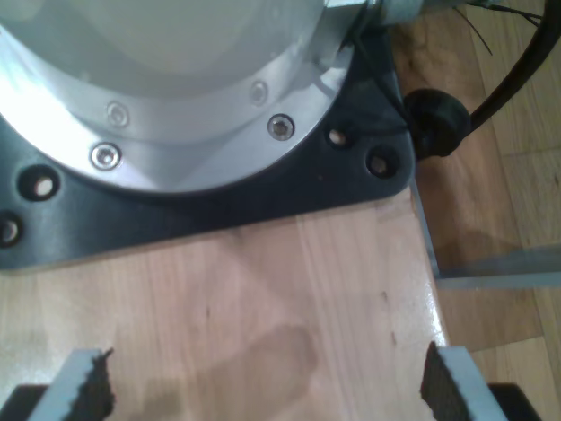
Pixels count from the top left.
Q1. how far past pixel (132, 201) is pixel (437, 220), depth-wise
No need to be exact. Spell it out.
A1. Eighty-eight centimetres

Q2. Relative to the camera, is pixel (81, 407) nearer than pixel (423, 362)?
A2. Yes

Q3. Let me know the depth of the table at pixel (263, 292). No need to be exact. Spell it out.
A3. Eighteen centimetres

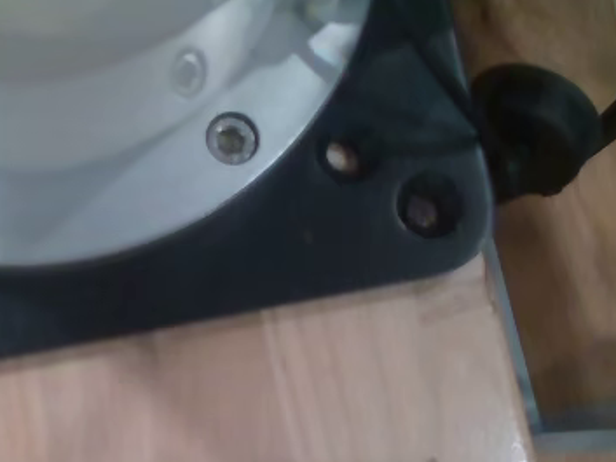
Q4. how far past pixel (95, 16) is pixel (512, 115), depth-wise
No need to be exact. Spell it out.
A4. Ten centimetres

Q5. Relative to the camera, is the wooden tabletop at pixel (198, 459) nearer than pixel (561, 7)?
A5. Yes

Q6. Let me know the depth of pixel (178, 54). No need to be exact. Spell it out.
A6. Eleven centimetres

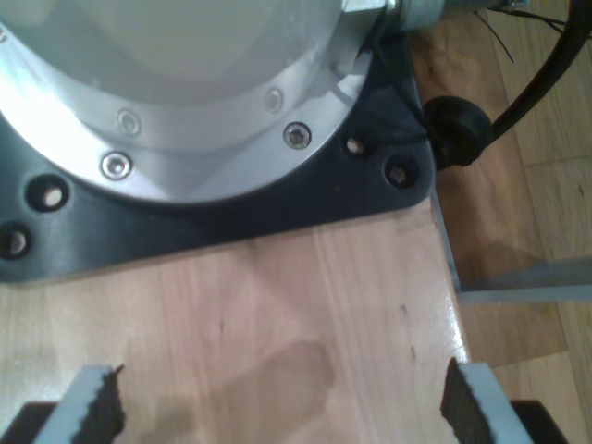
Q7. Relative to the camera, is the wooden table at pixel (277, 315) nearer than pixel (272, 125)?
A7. No

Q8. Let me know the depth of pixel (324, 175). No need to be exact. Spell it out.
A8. Seventeen centimetres

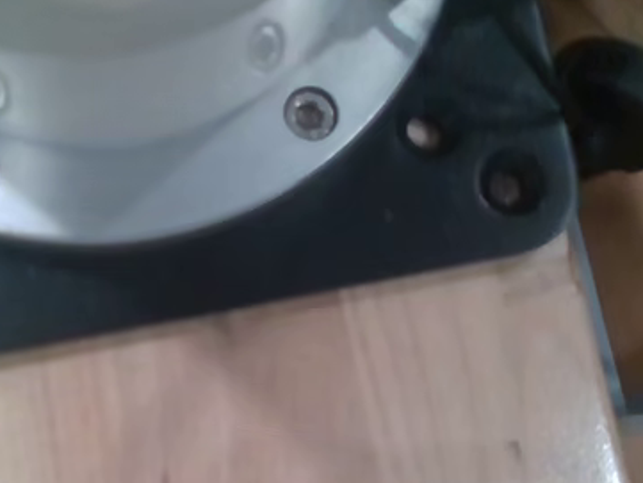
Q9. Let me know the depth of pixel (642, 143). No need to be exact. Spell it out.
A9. Twenty centimetres

